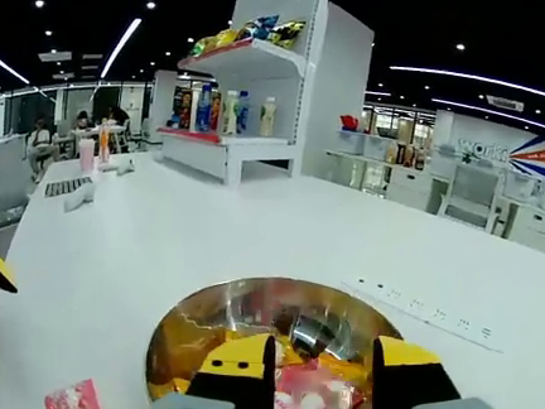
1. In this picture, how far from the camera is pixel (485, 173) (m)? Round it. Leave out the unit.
1.5
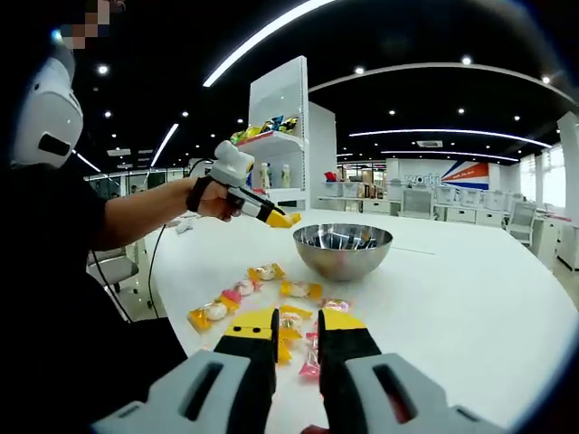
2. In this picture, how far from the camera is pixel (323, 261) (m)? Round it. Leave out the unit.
0.3
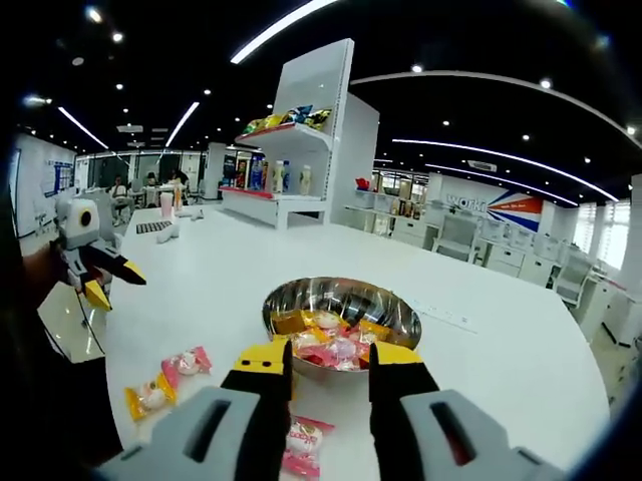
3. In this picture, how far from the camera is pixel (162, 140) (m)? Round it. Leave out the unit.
4.7
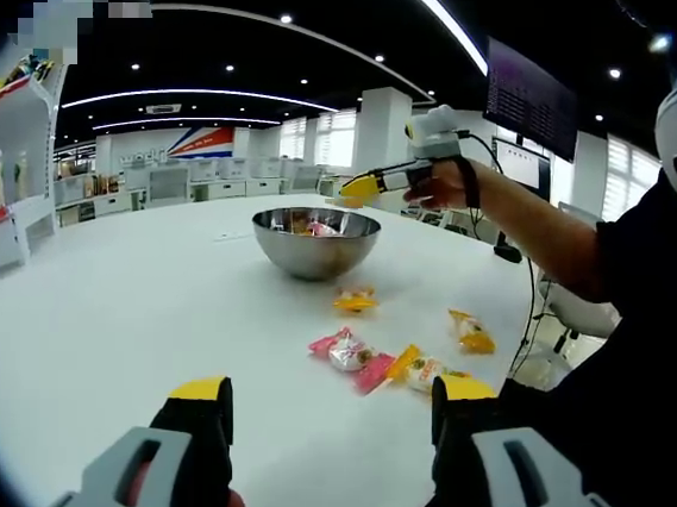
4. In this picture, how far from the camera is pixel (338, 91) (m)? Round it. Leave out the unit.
4.6
